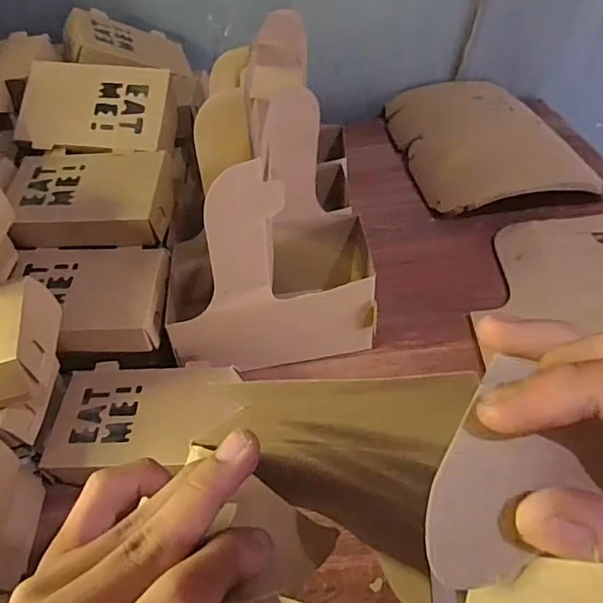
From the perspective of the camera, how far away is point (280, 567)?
0.591ft

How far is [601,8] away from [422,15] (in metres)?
0.255

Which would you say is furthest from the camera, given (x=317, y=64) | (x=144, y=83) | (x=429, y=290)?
(x=317, y=64)

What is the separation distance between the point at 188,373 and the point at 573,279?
0.407 meters

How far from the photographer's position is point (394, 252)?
24.54 inches

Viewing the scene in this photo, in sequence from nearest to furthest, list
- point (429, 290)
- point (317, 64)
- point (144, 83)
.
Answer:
point (144, 83), point (429, 290), point (317, 64)

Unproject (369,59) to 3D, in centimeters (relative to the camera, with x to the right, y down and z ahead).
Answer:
(9.5, -35.8, 80.1)

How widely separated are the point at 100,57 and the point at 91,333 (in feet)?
1.211

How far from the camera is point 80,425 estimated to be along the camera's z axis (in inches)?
15.85

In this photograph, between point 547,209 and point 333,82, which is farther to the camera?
point 333,82

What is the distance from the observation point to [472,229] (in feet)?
2.103

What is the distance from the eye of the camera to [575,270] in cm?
58.8

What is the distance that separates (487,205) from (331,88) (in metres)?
0.319

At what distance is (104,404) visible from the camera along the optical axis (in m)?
0.417

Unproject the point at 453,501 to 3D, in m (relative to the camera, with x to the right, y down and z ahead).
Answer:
(0.037, 0.050, 0.137)

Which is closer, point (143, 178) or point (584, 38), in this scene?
point (143, 178)

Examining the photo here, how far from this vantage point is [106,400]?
0.421 meters

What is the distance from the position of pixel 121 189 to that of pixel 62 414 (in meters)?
0.200

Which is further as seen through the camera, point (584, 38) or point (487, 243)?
point (584, 38)

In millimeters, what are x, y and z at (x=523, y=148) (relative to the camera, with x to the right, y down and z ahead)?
(274, -193, 707)

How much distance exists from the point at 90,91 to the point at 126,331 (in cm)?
25.9

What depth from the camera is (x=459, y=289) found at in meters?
0.579

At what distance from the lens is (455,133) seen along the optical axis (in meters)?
0.733
